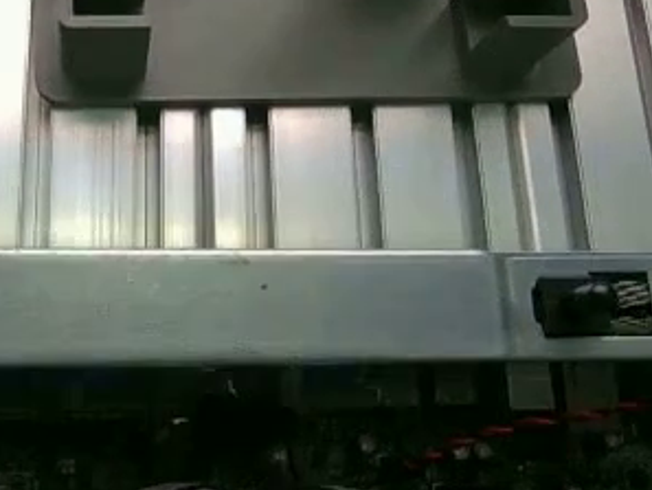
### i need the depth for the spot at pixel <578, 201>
roughly 13.6 in

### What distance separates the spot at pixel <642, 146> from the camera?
roughly 14.0 in

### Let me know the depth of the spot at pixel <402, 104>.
roughly 13.2 in

